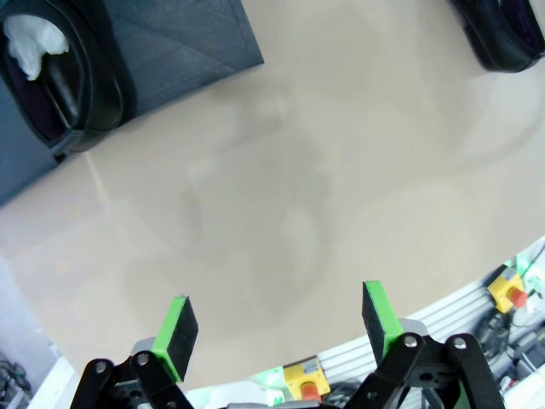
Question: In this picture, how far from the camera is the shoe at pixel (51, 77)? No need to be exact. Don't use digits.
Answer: one hundred ninety-two millimetres

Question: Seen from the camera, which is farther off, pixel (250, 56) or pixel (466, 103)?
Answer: pixel (466, 103)

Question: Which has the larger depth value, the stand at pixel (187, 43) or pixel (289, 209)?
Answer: pixel (289, 209)

